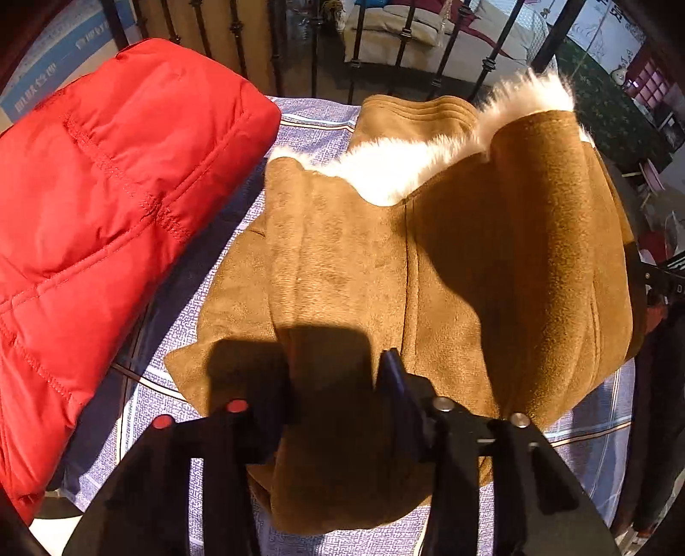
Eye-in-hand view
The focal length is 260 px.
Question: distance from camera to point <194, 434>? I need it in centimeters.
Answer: roughly 6.1cm

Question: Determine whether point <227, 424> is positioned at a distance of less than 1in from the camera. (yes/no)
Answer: no

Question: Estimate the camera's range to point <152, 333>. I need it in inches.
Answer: roughly 8.6in

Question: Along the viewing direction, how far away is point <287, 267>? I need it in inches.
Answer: roughly 5.6in

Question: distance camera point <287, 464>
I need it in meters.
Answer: roughly 0.091m

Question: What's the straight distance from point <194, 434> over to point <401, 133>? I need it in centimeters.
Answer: roughly 28.4cm

